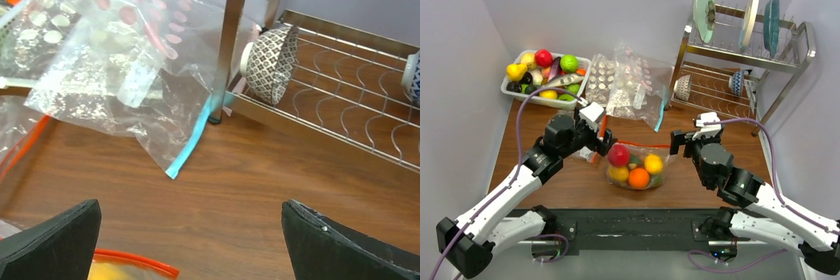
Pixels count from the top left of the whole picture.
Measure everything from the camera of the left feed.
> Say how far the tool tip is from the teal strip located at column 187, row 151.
13.2 inches
